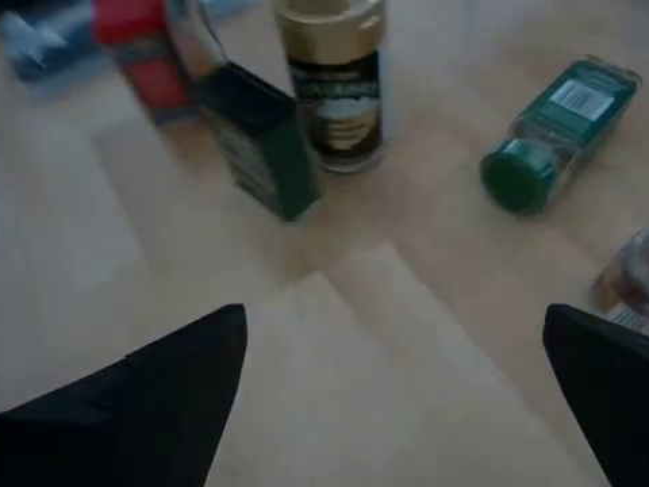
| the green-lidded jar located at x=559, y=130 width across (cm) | 5 |
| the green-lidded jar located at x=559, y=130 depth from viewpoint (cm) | 25 |
